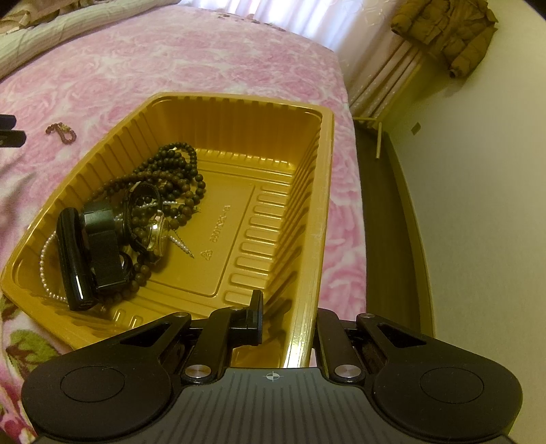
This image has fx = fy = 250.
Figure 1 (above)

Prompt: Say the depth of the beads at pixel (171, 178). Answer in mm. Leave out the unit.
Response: 220

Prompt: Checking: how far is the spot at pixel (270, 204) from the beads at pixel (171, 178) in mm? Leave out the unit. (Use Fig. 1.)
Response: 97

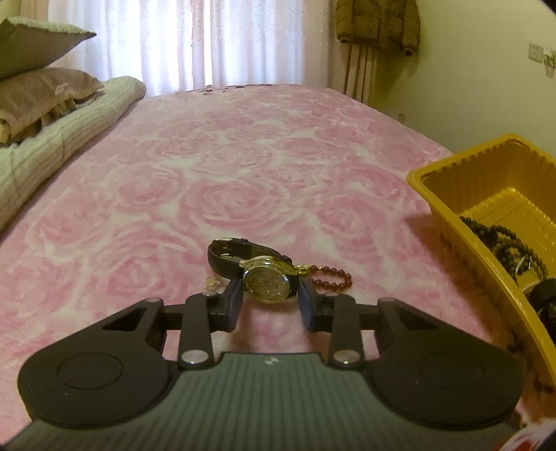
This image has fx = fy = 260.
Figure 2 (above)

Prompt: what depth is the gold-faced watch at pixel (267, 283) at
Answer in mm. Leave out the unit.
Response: 149

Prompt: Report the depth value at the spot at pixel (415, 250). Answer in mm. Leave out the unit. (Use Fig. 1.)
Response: 1270

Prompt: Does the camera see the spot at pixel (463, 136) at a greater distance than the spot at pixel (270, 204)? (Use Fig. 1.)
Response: yes

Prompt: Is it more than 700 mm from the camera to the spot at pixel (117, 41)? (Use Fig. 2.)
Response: yes

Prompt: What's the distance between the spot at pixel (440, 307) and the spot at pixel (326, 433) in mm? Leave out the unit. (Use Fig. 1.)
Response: 1254

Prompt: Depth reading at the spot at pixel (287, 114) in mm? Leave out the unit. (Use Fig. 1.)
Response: 242

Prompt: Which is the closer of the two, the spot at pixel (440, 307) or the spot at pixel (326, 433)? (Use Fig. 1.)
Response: spot at pixel (326, 433)

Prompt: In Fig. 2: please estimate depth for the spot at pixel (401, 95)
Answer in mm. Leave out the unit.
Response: 1621

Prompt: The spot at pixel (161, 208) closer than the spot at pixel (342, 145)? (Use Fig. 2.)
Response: yes

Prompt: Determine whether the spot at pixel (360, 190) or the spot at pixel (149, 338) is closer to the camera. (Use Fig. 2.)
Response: spot at pixel (149, 338)

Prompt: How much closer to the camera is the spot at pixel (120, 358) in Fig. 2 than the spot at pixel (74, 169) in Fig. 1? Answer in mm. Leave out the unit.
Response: 112

